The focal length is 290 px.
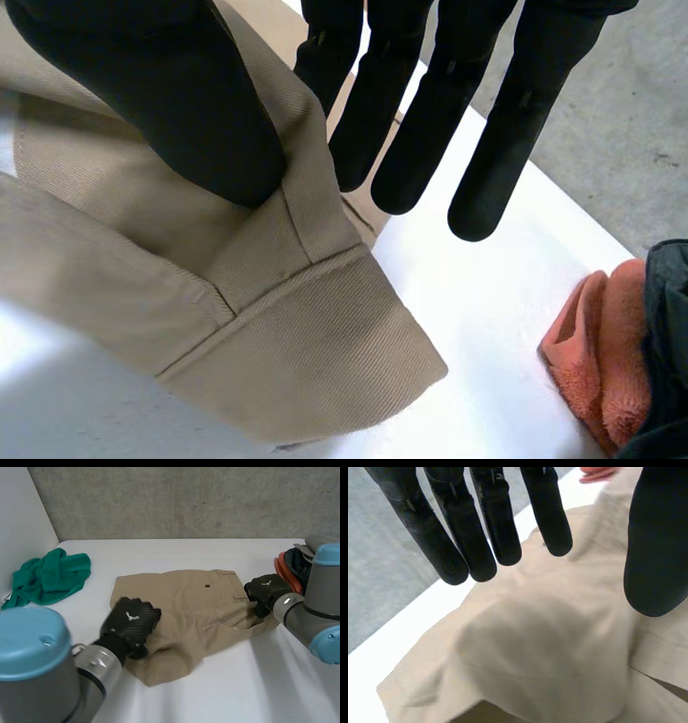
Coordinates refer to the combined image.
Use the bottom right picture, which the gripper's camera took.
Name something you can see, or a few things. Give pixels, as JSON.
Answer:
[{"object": "trousers", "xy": [548, 656]}]

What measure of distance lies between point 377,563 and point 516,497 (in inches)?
15.87

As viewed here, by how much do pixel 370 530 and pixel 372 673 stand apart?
1.086 feet

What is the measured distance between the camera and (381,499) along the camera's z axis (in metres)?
0.675

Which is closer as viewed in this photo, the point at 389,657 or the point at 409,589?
the point at 389,657

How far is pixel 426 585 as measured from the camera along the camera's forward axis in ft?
2.483

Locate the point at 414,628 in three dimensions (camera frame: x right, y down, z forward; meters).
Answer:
(-0.211, 0.069, 0.594)

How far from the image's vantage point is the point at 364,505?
0.658 metres

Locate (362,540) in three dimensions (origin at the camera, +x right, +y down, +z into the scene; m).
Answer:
(-0.352, -0.122, 0.665)

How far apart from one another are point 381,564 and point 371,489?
0.552 feet

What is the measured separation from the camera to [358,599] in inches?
26.71

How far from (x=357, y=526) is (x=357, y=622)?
8.60 inches

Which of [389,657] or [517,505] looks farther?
[517,505]

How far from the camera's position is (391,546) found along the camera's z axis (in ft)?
2.292

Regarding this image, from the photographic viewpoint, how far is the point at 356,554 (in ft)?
2.178

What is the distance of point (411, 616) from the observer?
66.2 centimetres

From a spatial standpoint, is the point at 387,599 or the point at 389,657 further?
the point at 387,599

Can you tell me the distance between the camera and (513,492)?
31.87 inches
